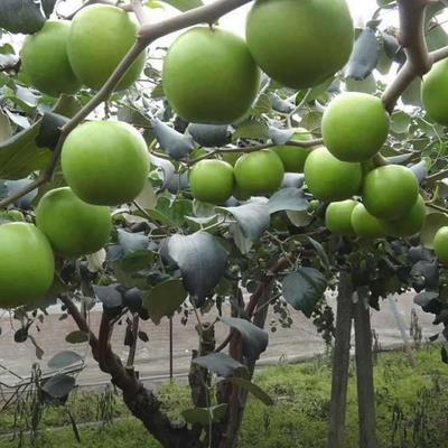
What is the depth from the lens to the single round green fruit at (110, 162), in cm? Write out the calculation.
Opposite edges: (60, 162), (149, 162)
Physical size across the view ≈ 7.0 cm
Size in pixels = 149 - 60 = 89 px
Focal length ≈ 620 px
Distance = focal length * physical size / size in pixels = 620 * 7.0 / 89 = 48.8 cm
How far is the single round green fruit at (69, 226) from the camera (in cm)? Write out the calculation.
Opposite edges: (35, 221), (112, 221)
Physical size across the view ≈ 7.0 cm
Size in pixels = 112 - 35 = 77 px
Distance = focal length * physical size / size in pixels = 620 * 7.0 / 77 = 56.4 cm
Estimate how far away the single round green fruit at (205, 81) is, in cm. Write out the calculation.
Opposite edges: (162, 75), (260, 75)
Physical size across the view ≈ 6.4 cm
Size in pixels = 260 - 162 = 98 px
Distance = focal length * physical size / size in pixels = 620 * 6.4 / 98 = 40.5 cm
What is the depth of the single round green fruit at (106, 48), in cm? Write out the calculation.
Opposite edges: (97, 3), (97, 90)
Physical size across the view ≈ 6.4 cm
Size in pixels = 90 - 3 = 87 px
Distance = focal length * physical size / size in pixels = 620 * 6.4 / 87 = 45.6 cm
